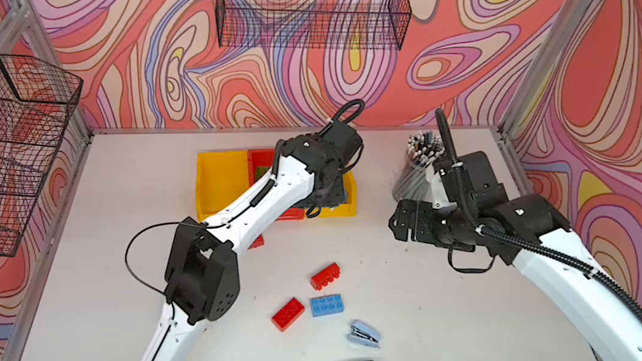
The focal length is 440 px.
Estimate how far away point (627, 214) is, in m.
0.845
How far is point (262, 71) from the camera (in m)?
1.156
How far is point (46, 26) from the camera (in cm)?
103.0
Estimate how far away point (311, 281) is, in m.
0.939
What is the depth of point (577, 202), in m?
0.994
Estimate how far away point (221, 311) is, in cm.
61.9
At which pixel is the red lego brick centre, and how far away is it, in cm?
(285, 319), 88.6 cm
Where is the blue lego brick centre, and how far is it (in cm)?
(320, 306), 89.6 cm
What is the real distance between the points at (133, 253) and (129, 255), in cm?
0.6
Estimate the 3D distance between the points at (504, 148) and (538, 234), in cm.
82.9
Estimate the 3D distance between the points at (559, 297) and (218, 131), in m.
0.965
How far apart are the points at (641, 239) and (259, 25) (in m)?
0.889
